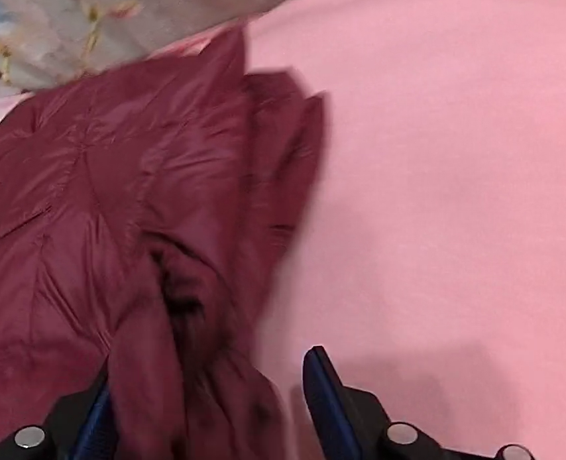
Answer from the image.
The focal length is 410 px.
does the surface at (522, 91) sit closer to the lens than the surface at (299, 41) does yep
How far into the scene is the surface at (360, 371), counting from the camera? around 141 millimeters
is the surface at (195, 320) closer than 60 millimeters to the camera nope
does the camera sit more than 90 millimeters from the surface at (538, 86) yep
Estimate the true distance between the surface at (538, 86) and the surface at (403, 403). around 193 millimeters
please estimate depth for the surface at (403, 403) around 127 millimeters
